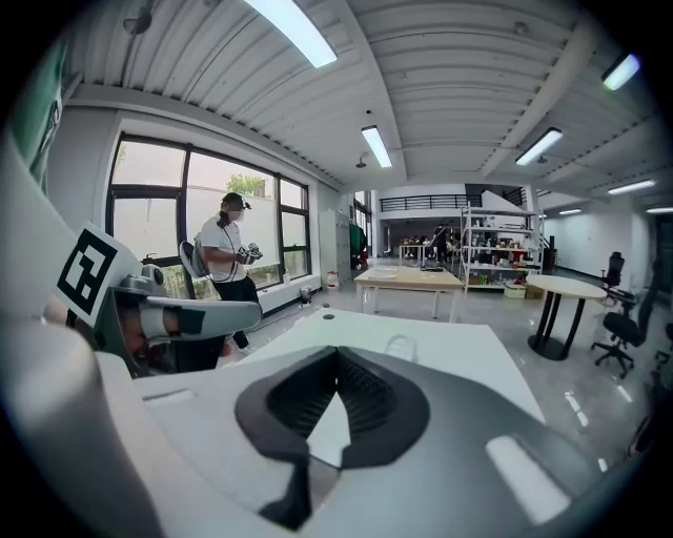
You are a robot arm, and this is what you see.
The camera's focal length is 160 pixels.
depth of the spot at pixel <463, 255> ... 3.2 m
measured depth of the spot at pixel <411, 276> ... 1.5 m
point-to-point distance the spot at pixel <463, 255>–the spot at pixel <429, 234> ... 1.8 m
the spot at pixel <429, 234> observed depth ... 4.8 m
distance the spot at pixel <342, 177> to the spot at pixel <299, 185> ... 1.2 m
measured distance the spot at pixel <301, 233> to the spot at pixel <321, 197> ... 1.0 m
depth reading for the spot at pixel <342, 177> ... 3.8 m
